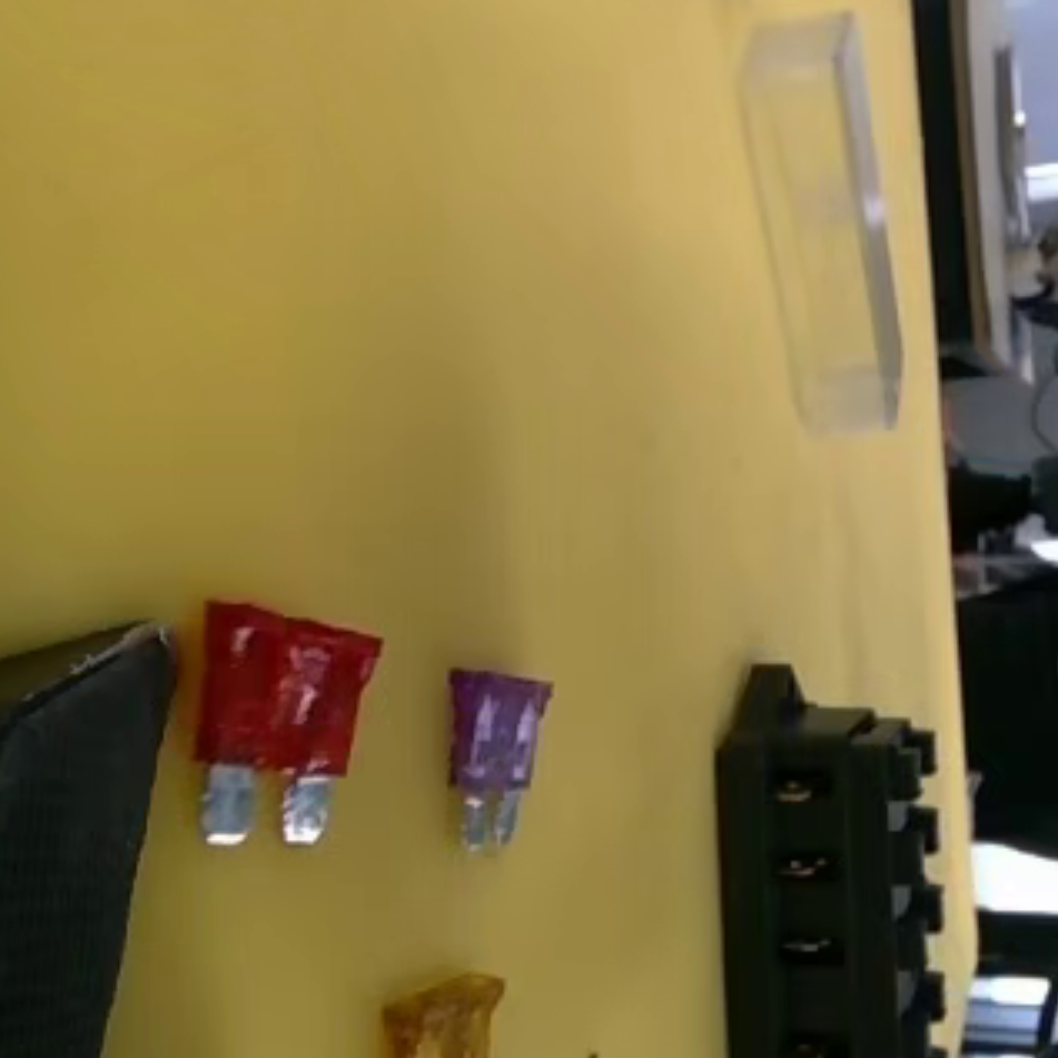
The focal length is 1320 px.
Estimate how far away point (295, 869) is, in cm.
11.8
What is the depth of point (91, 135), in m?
0.103
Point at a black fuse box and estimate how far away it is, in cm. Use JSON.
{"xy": [826, 829], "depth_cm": 22.8}
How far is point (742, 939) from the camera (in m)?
0.231
